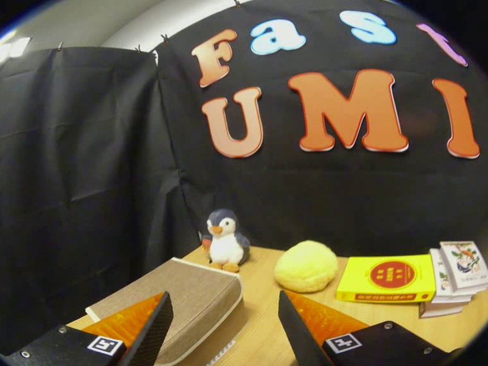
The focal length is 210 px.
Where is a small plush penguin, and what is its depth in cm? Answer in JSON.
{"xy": [227, 240], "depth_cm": 68.2}
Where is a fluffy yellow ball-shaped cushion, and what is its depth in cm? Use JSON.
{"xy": [305, 266], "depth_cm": 48.9}
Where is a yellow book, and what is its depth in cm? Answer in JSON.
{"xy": [387, 278], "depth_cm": 38.8}
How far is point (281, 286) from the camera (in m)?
0.556
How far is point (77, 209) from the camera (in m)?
0.752
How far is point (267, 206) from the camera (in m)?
0.854
